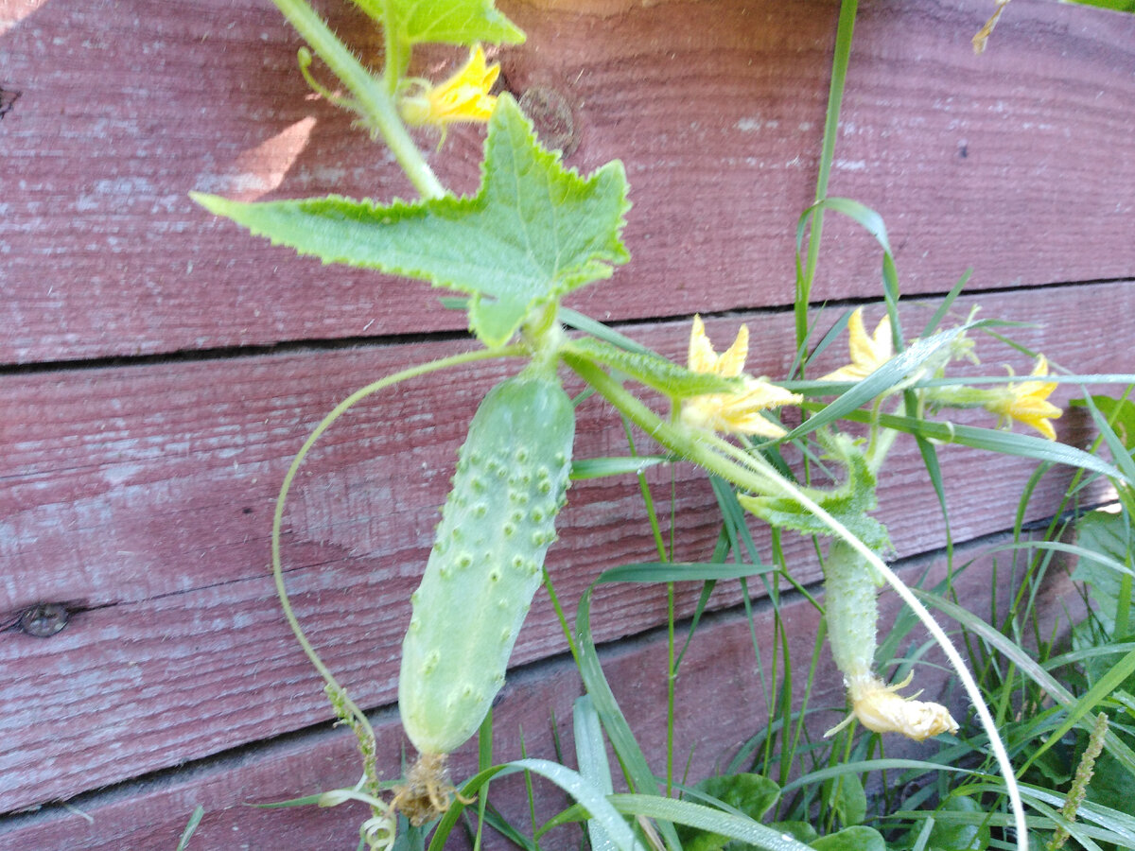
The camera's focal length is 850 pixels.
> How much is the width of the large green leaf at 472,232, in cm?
5 cm.
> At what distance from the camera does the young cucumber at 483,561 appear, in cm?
19 cm.
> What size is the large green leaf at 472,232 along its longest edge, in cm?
9 cm.
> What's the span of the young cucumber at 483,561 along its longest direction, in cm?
9 cm.
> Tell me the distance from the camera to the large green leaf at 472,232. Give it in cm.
18 cm.
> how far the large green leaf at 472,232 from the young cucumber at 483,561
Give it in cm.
7 cm.
